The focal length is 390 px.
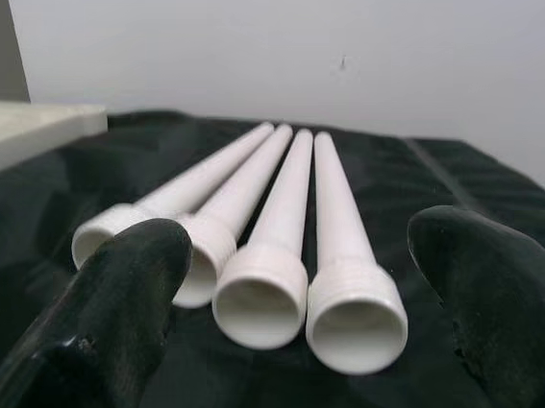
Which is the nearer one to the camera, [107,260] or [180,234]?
[107,260]

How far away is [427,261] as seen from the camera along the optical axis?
3.74 inches

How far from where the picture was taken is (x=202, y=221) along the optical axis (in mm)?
245

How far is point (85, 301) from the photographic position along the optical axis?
0.060m

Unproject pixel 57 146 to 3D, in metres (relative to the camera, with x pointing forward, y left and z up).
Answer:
(0.521, 0.292, 0.078)

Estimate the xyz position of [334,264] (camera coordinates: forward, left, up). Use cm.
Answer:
(21.4, -3.4, -3.3)

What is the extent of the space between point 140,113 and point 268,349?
513 millimetres

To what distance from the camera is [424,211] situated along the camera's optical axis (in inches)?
3.72

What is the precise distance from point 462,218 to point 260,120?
0.601 metres

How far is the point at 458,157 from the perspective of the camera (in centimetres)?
52.0

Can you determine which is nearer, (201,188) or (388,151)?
(201,188)

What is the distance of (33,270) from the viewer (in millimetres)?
245

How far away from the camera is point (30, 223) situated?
0.982 ft

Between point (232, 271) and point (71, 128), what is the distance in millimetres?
460

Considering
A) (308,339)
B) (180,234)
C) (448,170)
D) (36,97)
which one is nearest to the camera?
(180,234)

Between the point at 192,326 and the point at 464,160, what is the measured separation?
0.439m

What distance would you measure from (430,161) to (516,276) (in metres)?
0.472

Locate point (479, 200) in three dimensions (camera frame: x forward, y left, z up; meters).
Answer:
(0.410, -0.216, 0.004)

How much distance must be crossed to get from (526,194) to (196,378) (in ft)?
1.342

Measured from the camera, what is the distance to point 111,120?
620 mm

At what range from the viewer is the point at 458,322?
0.083 m

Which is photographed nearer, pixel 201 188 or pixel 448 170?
pixel 201 188

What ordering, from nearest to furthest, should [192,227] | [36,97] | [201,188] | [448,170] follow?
[192,227] < [201,188] < [448,170] < [36,97]
